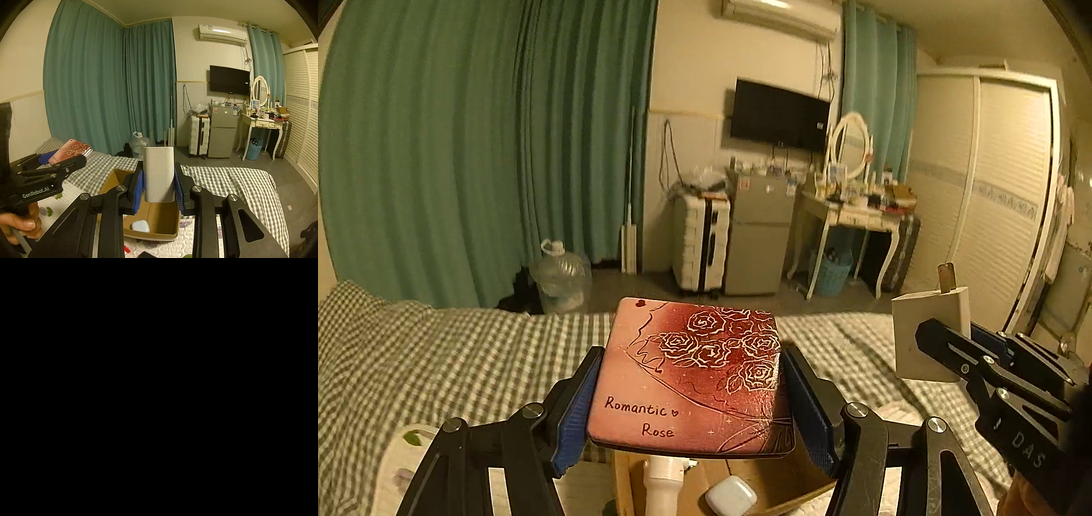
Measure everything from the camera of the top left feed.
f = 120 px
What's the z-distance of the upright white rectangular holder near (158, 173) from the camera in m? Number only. 0.09
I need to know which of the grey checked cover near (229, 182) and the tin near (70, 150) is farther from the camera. grey checked cover
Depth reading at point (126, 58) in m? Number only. 1.86
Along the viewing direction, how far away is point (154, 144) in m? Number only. 2.07
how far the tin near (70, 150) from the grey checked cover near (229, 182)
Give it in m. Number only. 0.51
